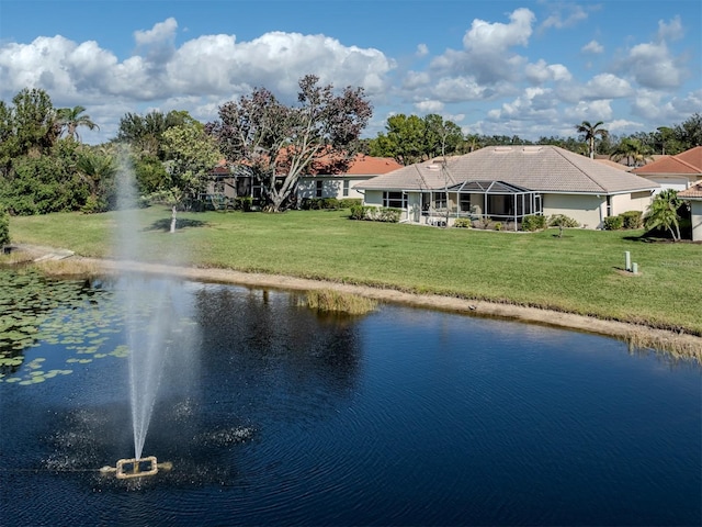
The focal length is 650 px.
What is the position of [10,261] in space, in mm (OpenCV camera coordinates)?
(-16723, -81, 31844)

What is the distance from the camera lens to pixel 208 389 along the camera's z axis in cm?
1548

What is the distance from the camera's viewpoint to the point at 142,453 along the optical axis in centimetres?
1221

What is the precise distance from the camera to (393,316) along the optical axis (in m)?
22.4

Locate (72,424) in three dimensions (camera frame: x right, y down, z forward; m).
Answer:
(-5.79, 3.35, 13.51)

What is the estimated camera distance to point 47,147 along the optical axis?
188ft

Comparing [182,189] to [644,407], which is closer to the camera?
[644,407]

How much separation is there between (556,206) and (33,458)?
36.7m

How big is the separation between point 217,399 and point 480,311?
35.6 ft

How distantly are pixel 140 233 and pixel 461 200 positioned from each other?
850 inches

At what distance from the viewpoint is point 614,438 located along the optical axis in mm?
12797

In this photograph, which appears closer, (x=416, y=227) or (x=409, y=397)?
(x=409, y=397)

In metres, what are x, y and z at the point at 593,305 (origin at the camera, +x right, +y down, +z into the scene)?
(8.19, 1.42, 21.88)

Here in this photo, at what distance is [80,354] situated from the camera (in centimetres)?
1797

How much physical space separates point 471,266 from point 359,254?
6086mm

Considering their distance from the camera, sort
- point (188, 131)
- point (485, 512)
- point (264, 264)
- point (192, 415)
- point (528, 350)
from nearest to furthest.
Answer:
point (485, 512) → point (192, 415) → point (528, 350) → point (264, 264) → point (188, 131)

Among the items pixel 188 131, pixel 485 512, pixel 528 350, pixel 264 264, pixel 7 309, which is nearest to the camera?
pixel 485 512

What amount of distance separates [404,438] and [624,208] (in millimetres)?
35365

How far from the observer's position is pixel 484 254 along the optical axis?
103 ft

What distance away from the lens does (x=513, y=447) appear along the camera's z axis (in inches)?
491

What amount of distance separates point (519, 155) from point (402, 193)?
900 cm

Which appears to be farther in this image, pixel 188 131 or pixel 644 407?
pixel 188 131

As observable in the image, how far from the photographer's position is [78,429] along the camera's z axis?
13.2 meters
